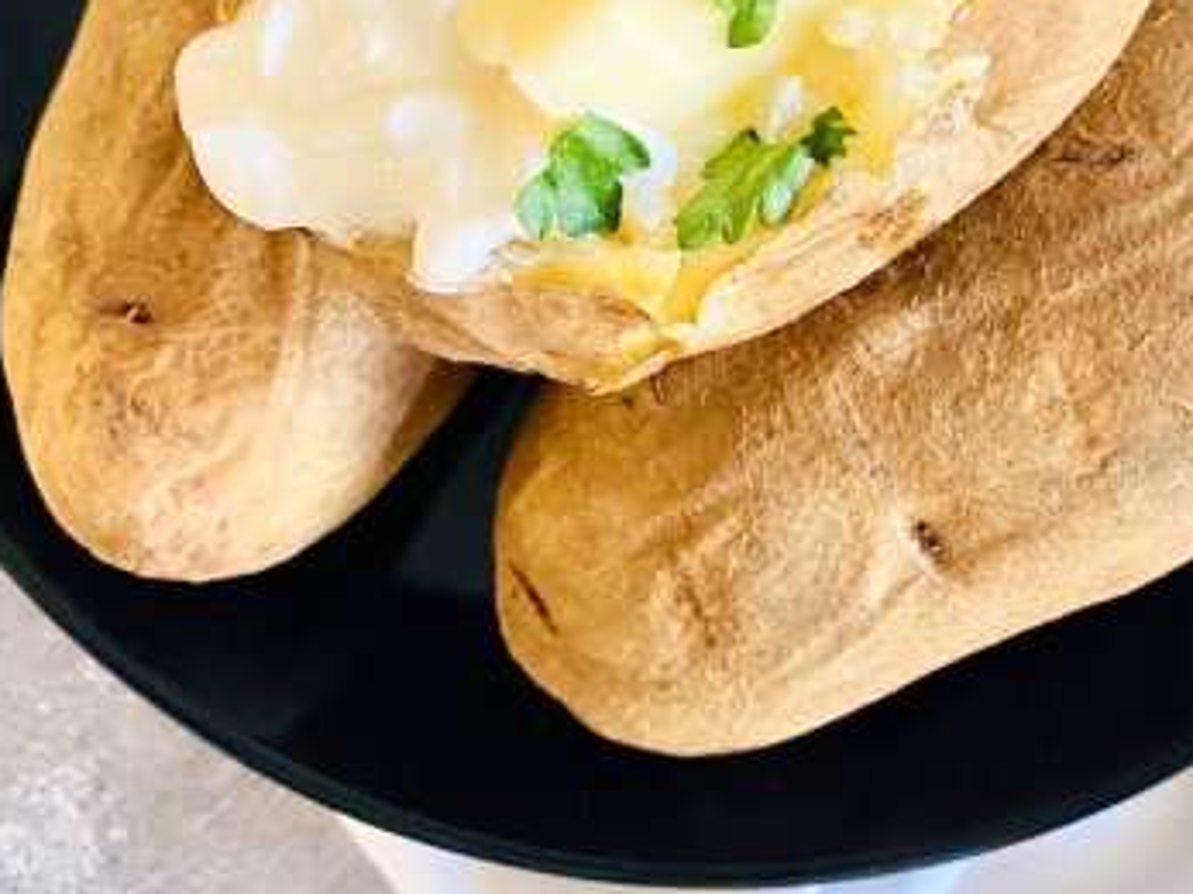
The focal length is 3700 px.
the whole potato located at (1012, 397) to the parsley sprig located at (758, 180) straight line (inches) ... 2.3
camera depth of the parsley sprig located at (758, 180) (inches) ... 15.6
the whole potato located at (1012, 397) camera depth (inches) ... 17.3
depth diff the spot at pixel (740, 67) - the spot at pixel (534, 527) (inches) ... -2.4
